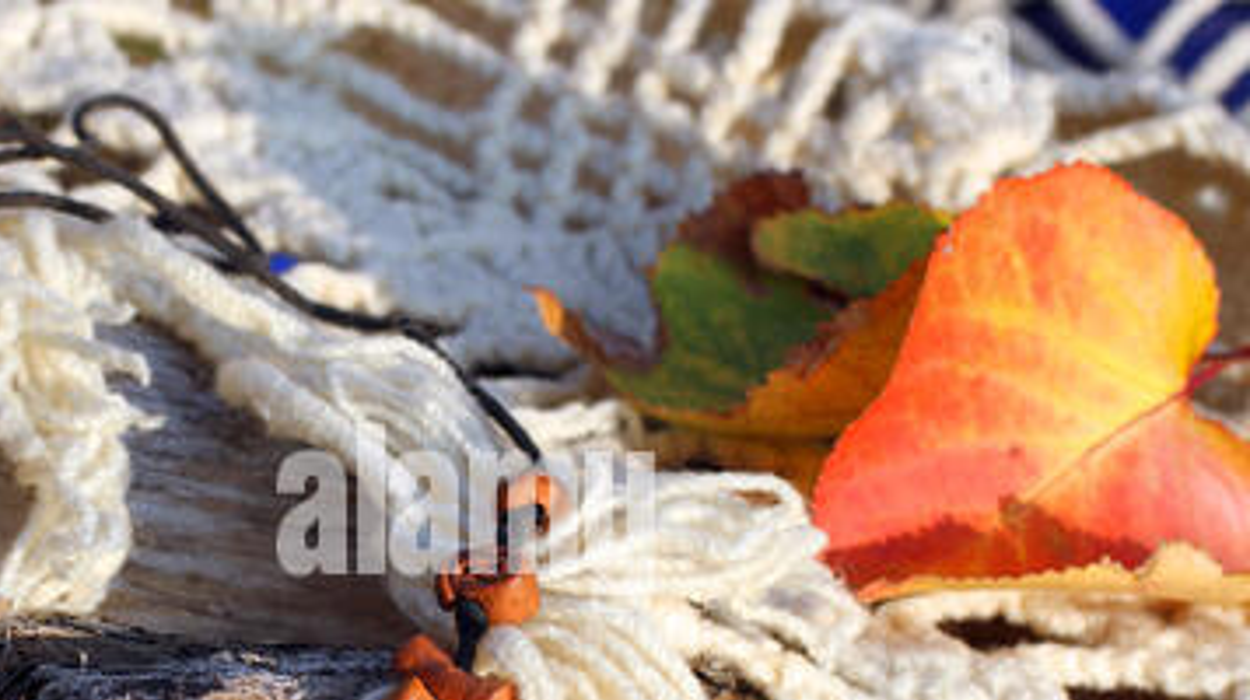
- How far does the yellow and orange leaf at pixel x=765, y=323 lie from the point of view of this shot (centimetres)?
- 33.8 centimetres
- Is point x=236, y=607 or is point x=428, y=47 the farther one from the camera?
- Point x=428, y=47
- How far away does point x=33, y=694 sit from the point where this was shot (centimetres)?
- 26.7 centimetres
- From the camera, how far is point x=313, y=677 (centimetres)?
- 27.5 centimetres
